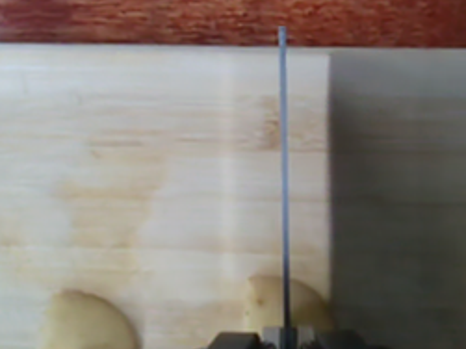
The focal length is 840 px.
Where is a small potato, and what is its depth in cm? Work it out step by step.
Location: (88, 346)
Endpoints: (39, 344), (138, 344)
Apparent size = 138 - 39 = 99 px
Actual size: about 3.7 cm
Depth = focal length * actual size / apparent size = 840 * 3.7 / 99 = 31.4 cm
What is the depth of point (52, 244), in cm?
32.7
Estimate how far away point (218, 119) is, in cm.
31.8
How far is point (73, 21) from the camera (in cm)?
33.7
